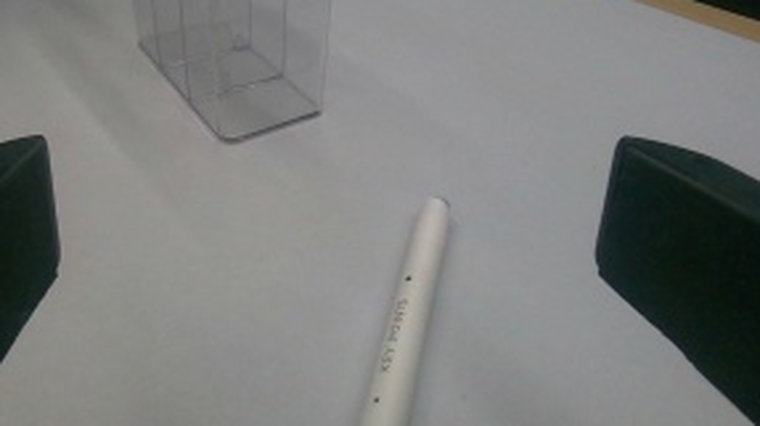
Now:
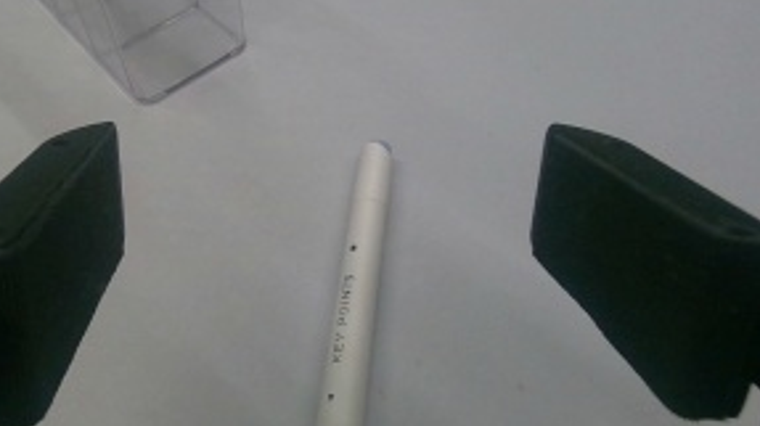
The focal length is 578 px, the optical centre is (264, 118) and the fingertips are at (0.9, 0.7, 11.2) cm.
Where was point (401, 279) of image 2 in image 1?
[452, 320]
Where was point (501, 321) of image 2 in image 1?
[552, 371]
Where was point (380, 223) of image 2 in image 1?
[435, 263]
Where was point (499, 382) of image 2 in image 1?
out of view
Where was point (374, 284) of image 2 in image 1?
[427, 312]
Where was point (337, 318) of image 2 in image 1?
[388, 335]
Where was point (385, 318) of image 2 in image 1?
[434, 351]
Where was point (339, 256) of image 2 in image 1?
[394, 288]
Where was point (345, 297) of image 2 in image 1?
[398, 318]
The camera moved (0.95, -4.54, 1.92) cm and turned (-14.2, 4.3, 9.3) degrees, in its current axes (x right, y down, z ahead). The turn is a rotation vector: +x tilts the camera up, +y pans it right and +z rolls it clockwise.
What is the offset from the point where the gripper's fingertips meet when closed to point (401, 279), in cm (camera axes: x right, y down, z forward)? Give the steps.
Match in image 1: (452, 320)
Lens distortion: small
With the camera's turn undone = (452, 320) rotated by (14.2, -4.3, -9.3) degrees = (414, 140)
Parallax in y = 140 - 279 = -139 px
Pixels from centre = 140 - 118 = 22 px
Depth = (focal length × move down - pixels from centre × move ahead) / parallax = (578 × (-4.54) - 22 × 1.92) / (-139) = (-2624.12 - 42.24) / (-139) = -2666.36 / (-139) = 19.2 cm
Right of the camera = (x - centre x) × depth / focal length = (401 - 264) × 19.2 / 578 = 4.6 cm
Down from the camera = (y - centre y) × depth / focal length = (279 - 118) × 19.2 / 578 = 5.3 cm
Offset = (right, down, depth) - fingertips = (4.6, 5.3, 19.2) - (0.9, 0.7, 11.2) = (3.7, 4.6, 8.0) cm
Between the fingers? no
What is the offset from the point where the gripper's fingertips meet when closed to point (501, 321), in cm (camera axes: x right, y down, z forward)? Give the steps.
Match in image 1: (552, 371)
Lens distortion: small
With the camera's turn undone = (552, 371) rotated by (14.2, -4.3, -9.3) degrees = (506, 169)
Parallax in y = 169 - 321 = -152 px
Pixels from centre = 169 - 118 = 51 px
Depth = (focal length × move down - pixels from centre × move ahead) / parallax = (578 × (-4.54) - 51 × 1.92) / (-152) = (-2624.12 - 97.92) / (-152) = -2722.04 / (-152) = 17.9 cm
Right of the camera = (x - centre x) × depth / focal length = (501 - 264) × 17.9 / 578 = 7.3 cm
Down from the camera = (y - centre y) × depth / focal length = (321 - 118) × 17.9 / 578 = 6.3 cm
Offset = (right, down, depth) - fingertips = (7.3, 6.3, 17.9) - (0.9, 0.7, 11.2) = (6.4, 5.6, 6.7) cm
Between the fingers? no
